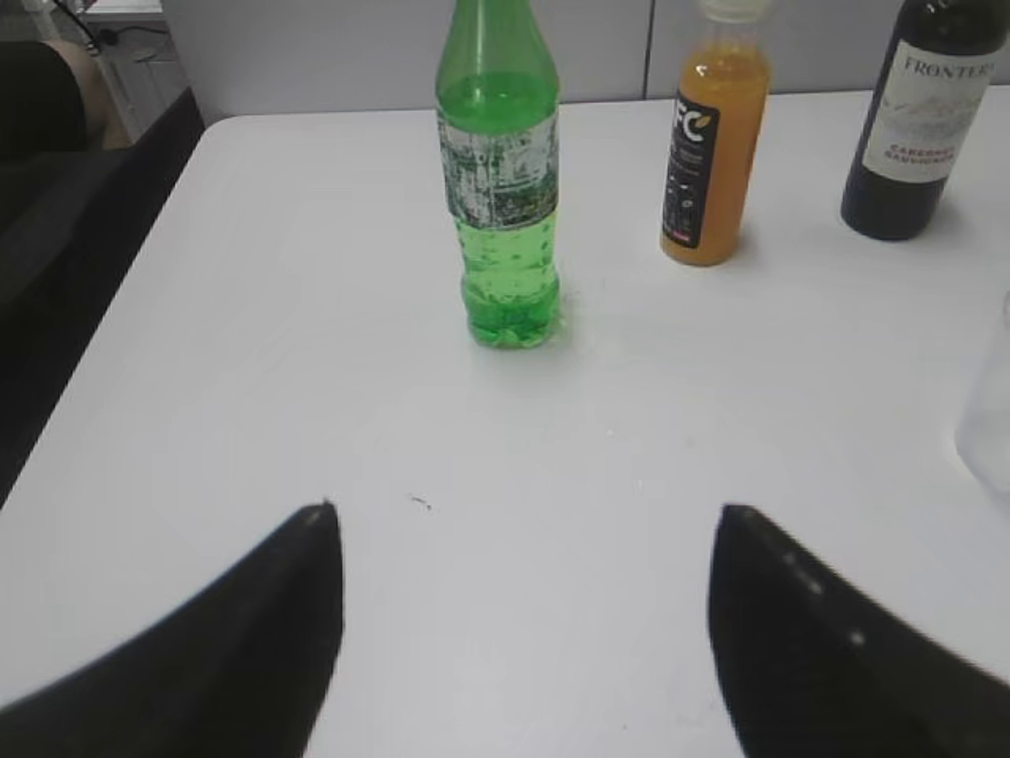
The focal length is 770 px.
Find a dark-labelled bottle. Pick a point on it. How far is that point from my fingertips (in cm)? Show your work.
Where the fingertips would meet: at (524, 567), depth ~ 12.0 cm
Dark-labelled bottle: at (944, 48), depth ~ 41.1 cm
Forward = object depth - fingertip depth = 41.1 - 12.0 = 29.1 cm
Right of the fingertips ~ 22.6 cm
Down from the fingertips ~ -19.5 cm
Distance = sqrt(forward**2 + right**2 + down**2) = sqrt(29.1**2 + 22.6**2 + (-19.5)**2) = 41.7 cm
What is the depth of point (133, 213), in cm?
65.0
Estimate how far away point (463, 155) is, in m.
0.358
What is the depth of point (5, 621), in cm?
33.9
